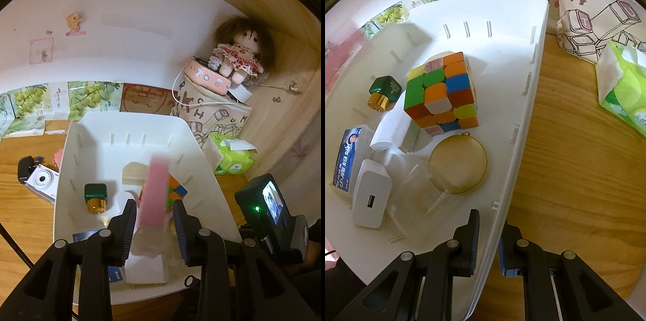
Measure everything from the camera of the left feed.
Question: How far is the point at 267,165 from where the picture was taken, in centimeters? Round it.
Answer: It's 34 centimeters away.

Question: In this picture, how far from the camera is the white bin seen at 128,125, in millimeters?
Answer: Estimated at 315 millimeters.

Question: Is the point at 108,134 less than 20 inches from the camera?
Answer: Yes.

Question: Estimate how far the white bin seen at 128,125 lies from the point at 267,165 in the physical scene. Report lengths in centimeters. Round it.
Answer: Just about 37 centimeters.

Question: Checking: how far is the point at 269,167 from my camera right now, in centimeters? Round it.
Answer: Estimated at 33 centimeters.

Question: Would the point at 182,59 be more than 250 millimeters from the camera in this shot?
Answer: Yes.

